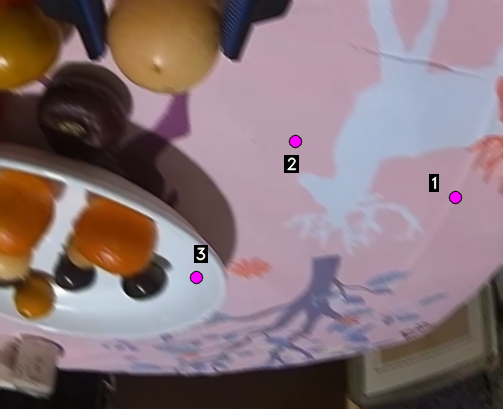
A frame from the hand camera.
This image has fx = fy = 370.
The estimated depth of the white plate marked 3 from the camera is 0.26m.
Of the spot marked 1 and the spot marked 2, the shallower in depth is the spot marked 2.
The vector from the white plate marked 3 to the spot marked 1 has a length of 0.20m.
